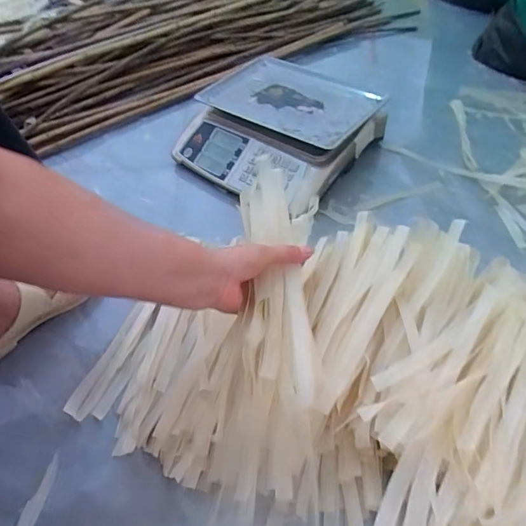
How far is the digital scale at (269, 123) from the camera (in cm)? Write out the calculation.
Endpoints: (195, 95), (357, 158)
Physical size ≈ 36.8 cm
Size in pixels = √((357 − 195)² + (158 − 95)²) = 174 px
Focal length ≈ 420 px
Distance = focal length × physical size ÷ size in pixels = 420 × 36.8 ÷ 174 = 88.8 cm
